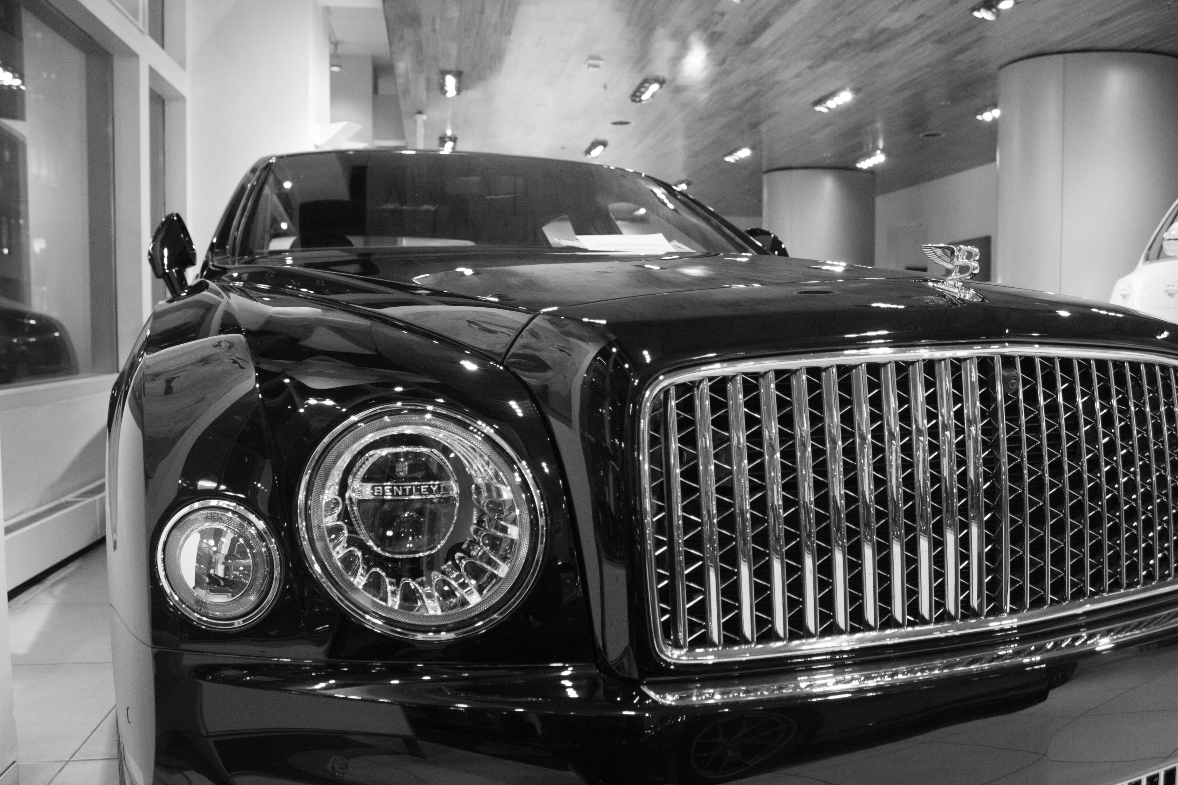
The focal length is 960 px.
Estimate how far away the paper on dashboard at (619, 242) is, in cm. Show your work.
Endpoints: (577, 243), (671, 243)
Physical size ≈ 19.4 cm
Apparent size = 671 − 577 = 94 px
Distance = focal length × physical size ÷ apparent size = 960 × 19.4 ÷ 94 = 198.1 cm
